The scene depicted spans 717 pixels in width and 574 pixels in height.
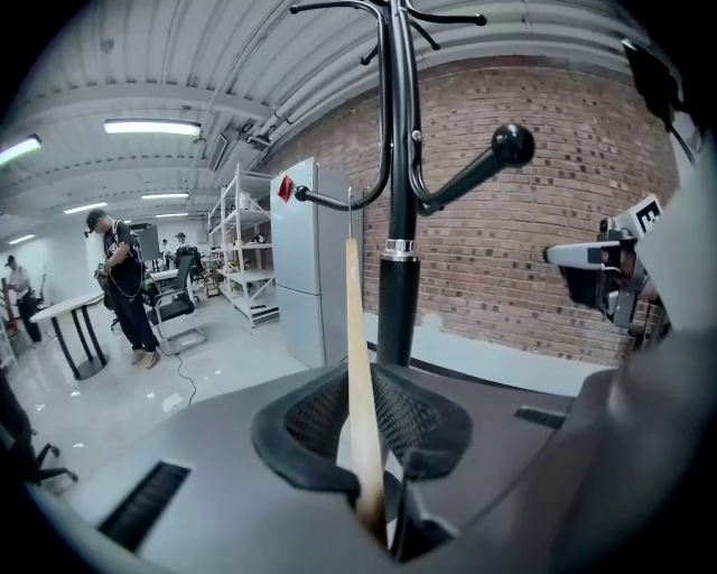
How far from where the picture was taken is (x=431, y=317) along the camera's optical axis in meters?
1.23

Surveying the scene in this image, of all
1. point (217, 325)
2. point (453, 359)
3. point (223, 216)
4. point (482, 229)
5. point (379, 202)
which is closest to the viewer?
point (482, 229)

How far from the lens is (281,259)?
46.94 inches

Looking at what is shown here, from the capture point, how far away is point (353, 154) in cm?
134.9

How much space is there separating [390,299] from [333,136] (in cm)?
203.6

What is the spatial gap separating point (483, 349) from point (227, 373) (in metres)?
2.02

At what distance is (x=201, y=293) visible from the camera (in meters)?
3.12

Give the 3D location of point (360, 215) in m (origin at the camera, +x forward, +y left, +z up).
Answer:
(1.329, -0.019, 0.567)

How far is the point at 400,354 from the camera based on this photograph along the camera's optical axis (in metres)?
0.21

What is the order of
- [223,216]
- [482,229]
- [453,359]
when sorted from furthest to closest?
[223,216] > [453,359] > [482,229]

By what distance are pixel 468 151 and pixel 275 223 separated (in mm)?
1460

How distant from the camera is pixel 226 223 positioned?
211.3 cm

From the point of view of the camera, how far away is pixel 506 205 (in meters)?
0.78

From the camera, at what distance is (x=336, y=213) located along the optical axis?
1093mm

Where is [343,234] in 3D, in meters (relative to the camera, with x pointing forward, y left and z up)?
(1.181, 0.104, 0.359)

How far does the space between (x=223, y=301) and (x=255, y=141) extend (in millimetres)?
2855

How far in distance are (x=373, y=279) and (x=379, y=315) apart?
4.166ft

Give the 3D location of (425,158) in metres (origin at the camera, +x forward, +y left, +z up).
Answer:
(1.006, -0.486, 0.912)

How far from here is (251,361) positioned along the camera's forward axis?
1.33 m

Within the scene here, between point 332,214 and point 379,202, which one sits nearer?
point 332,214

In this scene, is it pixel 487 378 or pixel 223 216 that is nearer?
pixel 487 378

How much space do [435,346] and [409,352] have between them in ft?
3.88

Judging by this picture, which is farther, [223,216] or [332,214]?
[223,216]
